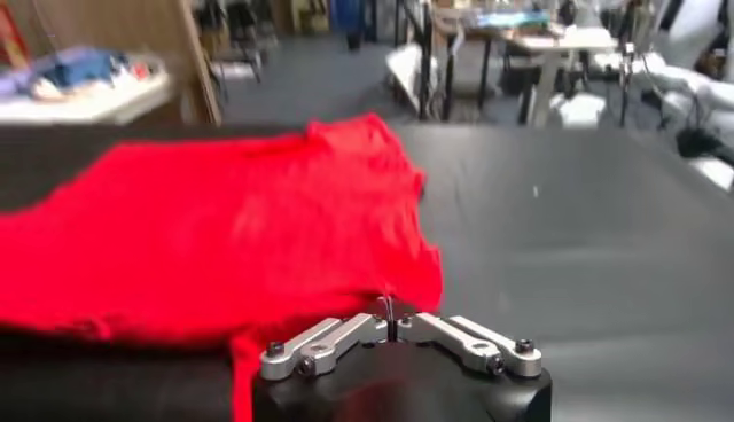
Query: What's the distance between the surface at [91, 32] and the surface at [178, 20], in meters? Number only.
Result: 0.315
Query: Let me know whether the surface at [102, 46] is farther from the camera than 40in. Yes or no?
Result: yes
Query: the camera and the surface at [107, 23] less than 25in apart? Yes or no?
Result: no
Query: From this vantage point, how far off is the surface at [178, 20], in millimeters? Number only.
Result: 1413
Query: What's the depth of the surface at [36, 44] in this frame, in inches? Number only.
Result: 54.4
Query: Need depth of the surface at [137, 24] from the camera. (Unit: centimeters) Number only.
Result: 139.8
